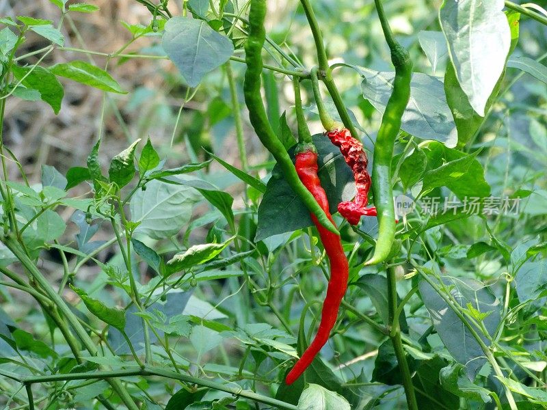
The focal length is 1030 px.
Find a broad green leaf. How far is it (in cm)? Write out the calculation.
Location: (455, 324)
Endpoints: (435, 267), (478, 371)
Apparent span = √((478 - 435)² + (371 - 267)²) = 113 px
Actual span ≈ 7.4 cm
Depth = focal length · actual span / apparent span = 1030 · 7.4 / 113 = 67.5 cm
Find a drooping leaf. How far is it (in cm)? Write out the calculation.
Location: (87, 75)
Endpoints: (55, 65), (126, 92)
Apparent span = √((126 - 55)² + (92 - 65)²) = 76 px
Actual span ≈ 5.4 cm
Depth = focal length · actual span / apparent span = 1030 · 5.4 / 76 = 73.2 cm
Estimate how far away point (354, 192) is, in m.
0.657
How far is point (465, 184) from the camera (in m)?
0.704
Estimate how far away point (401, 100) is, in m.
0.633
